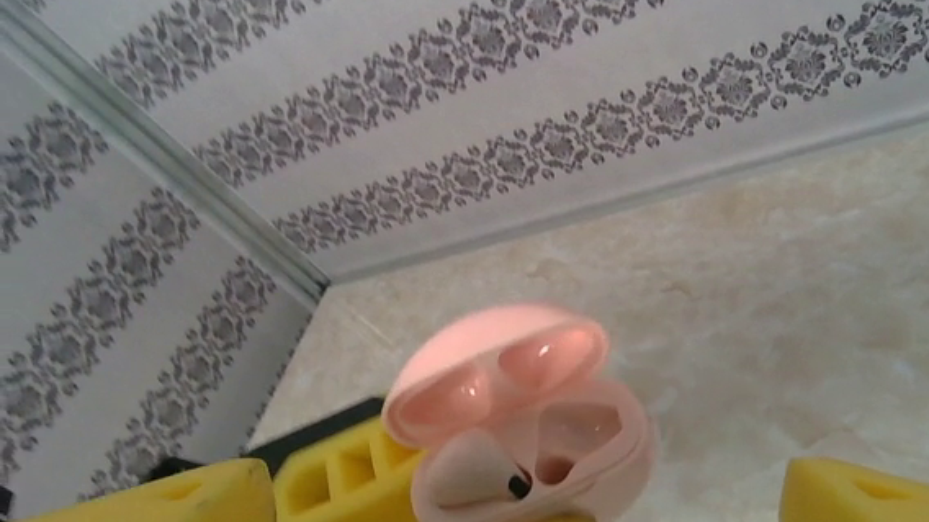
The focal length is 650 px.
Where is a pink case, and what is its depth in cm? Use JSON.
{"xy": [511, 372], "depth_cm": 12.9}
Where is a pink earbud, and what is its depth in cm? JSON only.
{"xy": [475, 470], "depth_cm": 11.8}
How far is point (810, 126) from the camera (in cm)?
57.2
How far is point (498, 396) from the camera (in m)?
0.13
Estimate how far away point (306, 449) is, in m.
0.14
